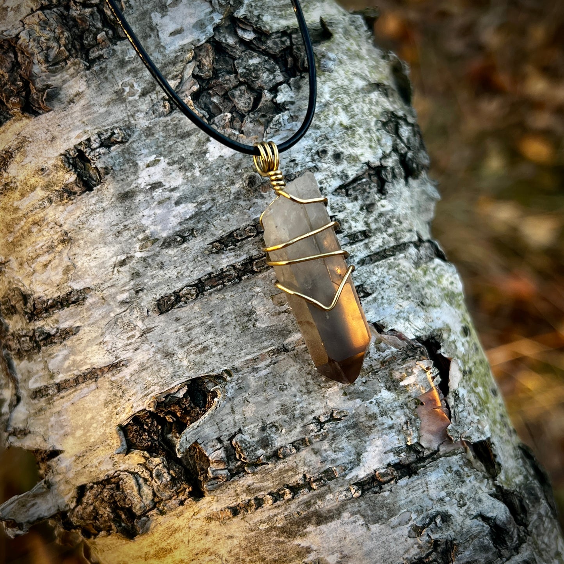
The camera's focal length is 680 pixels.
[request] how far the gold bail @ (269,164) from the pendant @ (312,271)
(Unit: centimetres)
[reply] about 2.5 cm
[request] From this vantage point, how far off is the gold bail @ (269,164)? (Unit: centimetres)
[reply] about 14.7 cm
[request] How much distance separates the camera from the pendant @ (312,271)? (Unit: centimetres)
[reply] about 14.9 cm
[request] camera to point (90,65) distance pls
(Unit: centimetres)
[reply] about 15.0 cm
[request] Depth of point (364,361) from the viewer? (Unit: centimetres)
[reply] about 14.7 cm
